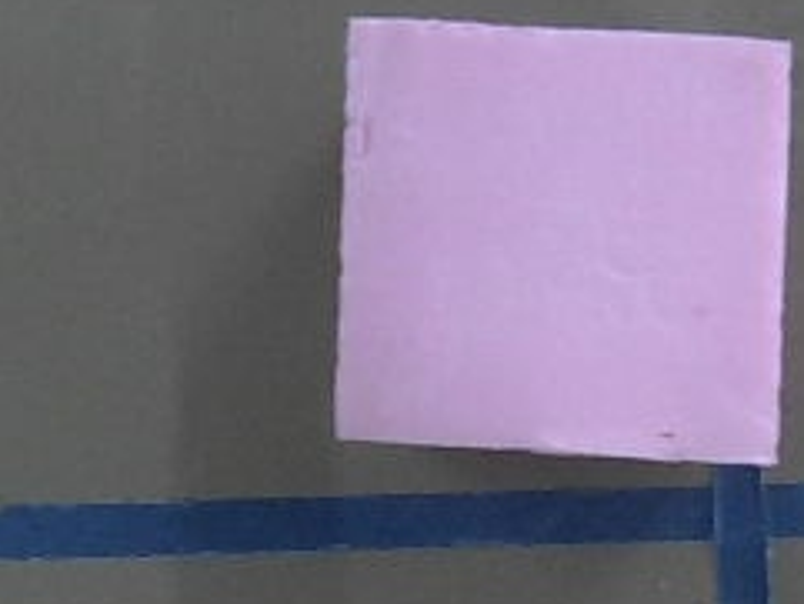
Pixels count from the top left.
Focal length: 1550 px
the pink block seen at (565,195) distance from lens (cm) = 21.6
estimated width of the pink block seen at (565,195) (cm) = 6.1
